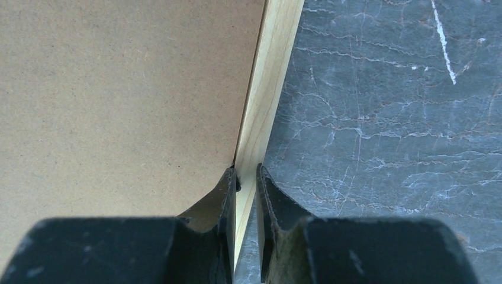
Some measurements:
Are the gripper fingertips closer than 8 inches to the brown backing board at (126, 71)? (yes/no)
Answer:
yes
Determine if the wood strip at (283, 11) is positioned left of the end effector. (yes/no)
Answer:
no
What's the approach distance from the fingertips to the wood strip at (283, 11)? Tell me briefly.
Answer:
Looks like 1.6 inches.
